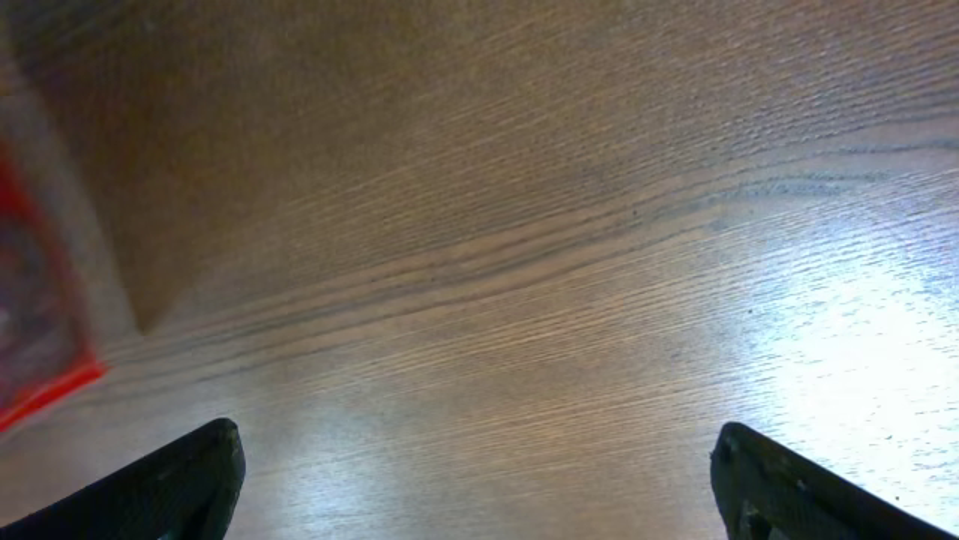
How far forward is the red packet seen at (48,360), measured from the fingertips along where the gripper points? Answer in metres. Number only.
0.171

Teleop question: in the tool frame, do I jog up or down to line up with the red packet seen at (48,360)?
down

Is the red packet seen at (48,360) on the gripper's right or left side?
left

